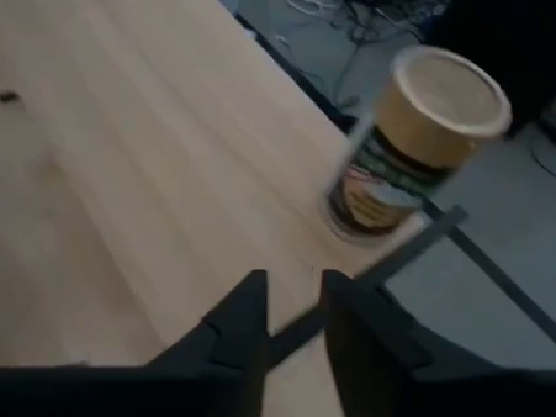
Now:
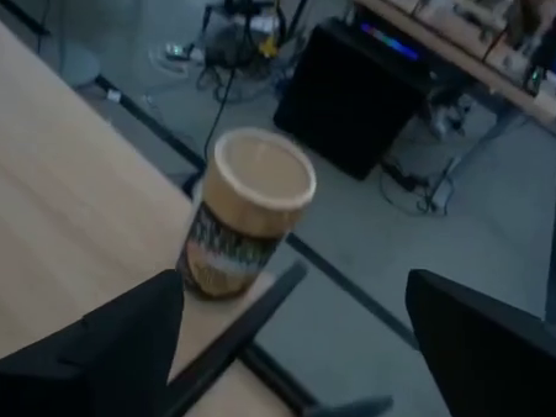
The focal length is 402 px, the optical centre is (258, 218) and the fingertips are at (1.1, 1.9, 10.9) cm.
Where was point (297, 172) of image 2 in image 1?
[487, 96]
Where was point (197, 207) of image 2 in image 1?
[364, 133]
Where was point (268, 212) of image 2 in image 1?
[449, 138]
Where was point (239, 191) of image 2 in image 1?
[421, 111]
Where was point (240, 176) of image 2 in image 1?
[422, 97]
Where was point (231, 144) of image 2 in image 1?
[415, 62]
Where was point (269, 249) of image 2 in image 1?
[436, 184]
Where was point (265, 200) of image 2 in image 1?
[448, 123]
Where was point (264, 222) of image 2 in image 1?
[440, 150]
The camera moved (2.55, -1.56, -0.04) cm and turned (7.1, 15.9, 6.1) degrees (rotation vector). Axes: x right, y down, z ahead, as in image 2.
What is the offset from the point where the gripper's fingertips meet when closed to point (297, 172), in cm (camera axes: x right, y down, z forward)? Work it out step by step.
In image 1: (487, 96)
Lens distortion: small
Corrected for the turn = (487, 96) rotated by (-7.1, -15.9, -6.1) degrees = (343, 143)
Shift in x = 343 - 297 = 46 px
Pixels from centre = 343 - 258 = 85 px
Depth = (focal length * move right - pixels from centre * move ahead) / shift = (402 * 2.55 - 85 * (-0.04)) / 46 = (1025.1 - (-3.4)) / 46 = 1028.5 / 46 = 22.4 cm
Right of the camera = (x - centre x) * depth / focal length = (297 - 258) * 22.4 / 402 = 2.2 cm
Down from the camera = (y - centre y) * depth / focal length = (172 - 218) * 22.4 / 402 = -2.6 cm
Offset = (right, down, depth) - fingertips = (2.2, -2.6, 22.4) - (1.1, 1.9, 10.9) = (1.1, -4.5, 11.5) cm
Would closing now pinch that exact spot? no
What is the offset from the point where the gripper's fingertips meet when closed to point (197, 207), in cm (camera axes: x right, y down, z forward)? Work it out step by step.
In image 1: (364, 133)
Lens distortion: small
Corrected for the turn = (364, 133) rotated by (-7.1, -15.9, -6.1) degrees = (243, 182)
Shift in x = 243 - 197 = 46 px
Pixels from centre = 243 - 258 = -15 px
Depth = (focal length * move right - pixels from centre * move ahead) / shift = (402 * 2.55 - (-15) * (-0.04)) / 46 = (1025.1 - 0.6) / 46 = 1024.5 / 46 = 22.3 cm
Right of the camera = (x - centre x) * depth / focal length = (197 - 258) * 22.3 / 402 = -3.4 cm
Down from the camera = (y - centre y) * depth / focal length = (207 - 218) * 22.3 / 402 = -0.6 cm
Offset = (right, down, depth) - fingertips = (-3.4, -0.6, 22.3) - (1.1, 1.9, 10.9) = (-4.5, -2.5, 11.4) cm
Would closing now pinch that exact spot? no
